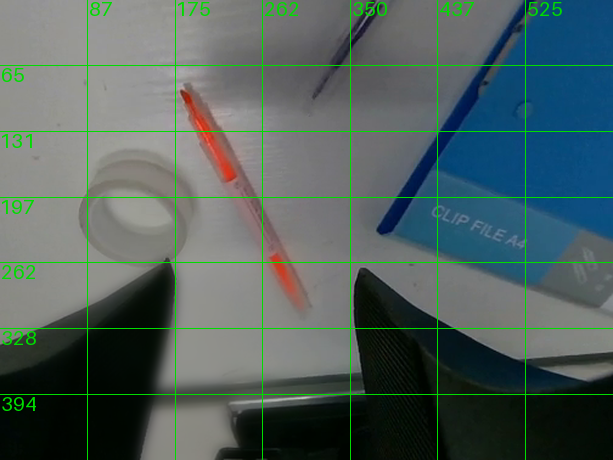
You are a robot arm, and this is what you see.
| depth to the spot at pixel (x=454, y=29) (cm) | 19 |
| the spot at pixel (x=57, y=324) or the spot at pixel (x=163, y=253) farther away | spot at pixel (x=163, y=253) |
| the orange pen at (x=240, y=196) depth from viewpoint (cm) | 23 |
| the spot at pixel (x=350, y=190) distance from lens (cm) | 23 |
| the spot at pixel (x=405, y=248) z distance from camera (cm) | 26 |
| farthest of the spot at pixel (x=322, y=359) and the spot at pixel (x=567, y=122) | spot at pixel (x=322, y=359) |
